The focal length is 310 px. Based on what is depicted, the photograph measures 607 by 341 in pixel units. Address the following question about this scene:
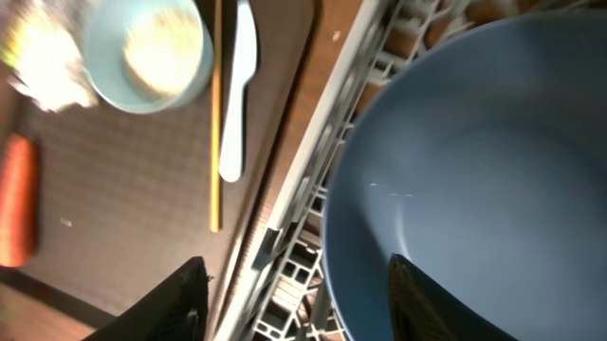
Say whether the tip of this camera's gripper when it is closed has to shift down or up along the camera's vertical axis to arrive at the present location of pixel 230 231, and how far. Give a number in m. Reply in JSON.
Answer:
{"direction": "down", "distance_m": 0.028}

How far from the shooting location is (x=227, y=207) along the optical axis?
0.305 m

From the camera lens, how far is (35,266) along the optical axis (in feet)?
1.160

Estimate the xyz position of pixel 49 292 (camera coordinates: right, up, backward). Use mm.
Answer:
(-288, -142, -351)

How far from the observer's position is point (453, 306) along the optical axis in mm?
67

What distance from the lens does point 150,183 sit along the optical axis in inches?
12.65

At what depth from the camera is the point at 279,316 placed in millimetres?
296

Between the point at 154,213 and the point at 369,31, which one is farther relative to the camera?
the point at 154,213

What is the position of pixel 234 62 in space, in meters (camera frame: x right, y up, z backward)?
(-0.063, 0.102, -0.295)

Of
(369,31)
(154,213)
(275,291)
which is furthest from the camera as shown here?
(154,213)

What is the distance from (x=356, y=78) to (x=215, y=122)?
0.480 feet

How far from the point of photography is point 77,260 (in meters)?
0.343

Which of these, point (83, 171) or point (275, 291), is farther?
point (83, 171)

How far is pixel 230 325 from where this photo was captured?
0.208 meters

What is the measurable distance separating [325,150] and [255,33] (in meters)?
0.144

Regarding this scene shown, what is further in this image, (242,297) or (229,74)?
(229,74)

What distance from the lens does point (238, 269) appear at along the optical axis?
304mm

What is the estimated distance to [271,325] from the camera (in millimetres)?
290

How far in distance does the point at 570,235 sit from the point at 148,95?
0.348 metres

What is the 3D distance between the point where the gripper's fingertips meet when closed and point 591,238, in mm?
170

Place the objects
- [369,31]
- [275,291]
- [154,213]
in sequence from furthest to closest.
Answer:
[154,213] > [275,291] > [369,31]

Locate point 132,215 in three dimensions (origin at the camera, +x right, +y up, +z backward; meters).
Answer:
(-0.180, -0.050, -0.327)

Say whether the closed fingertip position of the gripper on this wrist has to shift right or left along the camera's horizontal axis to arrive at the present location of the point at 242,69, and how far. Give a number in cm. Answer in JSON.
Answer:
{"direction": "left", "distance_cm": 5.5}

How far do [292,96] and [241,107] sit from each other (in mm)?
50

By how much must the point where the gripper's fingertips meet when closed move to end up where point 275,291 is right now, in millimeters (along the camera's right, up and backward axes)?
(-24, -83, -200)

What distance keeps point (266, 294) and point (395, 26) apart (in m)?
0.268

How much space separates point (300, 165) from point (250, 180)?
0.380 feet
